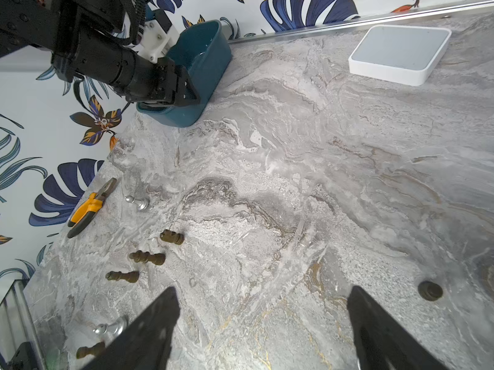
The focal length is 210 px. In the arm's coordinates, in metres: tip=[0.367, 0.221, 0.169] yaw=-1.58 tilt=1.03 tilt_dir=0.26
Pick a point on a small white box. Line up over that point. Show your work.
Small white box: pixel (398, 53)
Going straight down, the gripper lands at: (324, 302)
Gap right in the image ≈ 0.140 m
Gap up in the image ≈ 0.277 m
Image right, in the arm's axes = (cos(yaw), sin(yaw)) = (cos(-1.58), sin(-1.58)) = (-0.009, -1.000)
Image up, in the arm's axes = (-sin(yaw), cos(yaw)) = (1.000, -0.009)
Move = gap right × image right + gap up × image up = 0.140 × (-0.009, -1.000) + 0.277 × (1.000, -0.009) = (0.276, -0.142) m
Target = tip + move = (0.367, 0.221) + (0.276, -0.142) = (0.643, 0.079) m
Length of the move = √(0.276² + (-0.142)²) = 0.310 m
Lined up before the move (within 0.02 m)? 0.310 ≥ 0.02, so no
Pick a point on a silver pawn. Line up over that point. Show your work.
Silver pawn: pixel (141, 203)
Going straight down, the gripper lands at: (324, 302)
Gap right in the image ≈ -0.348 m
Gap up in the image ≈ 0.164 m
Image right, in the arm's axes = (cos(yaw), sin(yaw)) = (cos(-1.58), sin(-1.58)) = (-0.009, -1.000)
Image up, in the arm's axes = (-sin(yaw), cos(yaw)) = (1.000, -0.009)
Move = gap right × image right + gap up × image up = -0.348 × (-0.009, -1.000) + 0.164 × (1.000, -0.009) = (0.167, 0.347) m
Target = tip + move = (0.367, 0.221) + (0.167, 0.347) = (0.534, 0.568) m
Length of the move = √(0.167² + 0.347²) = 0.385 m
Lined up before the move (within 0.02 m)? 0.385 ≥ 0.02, so no
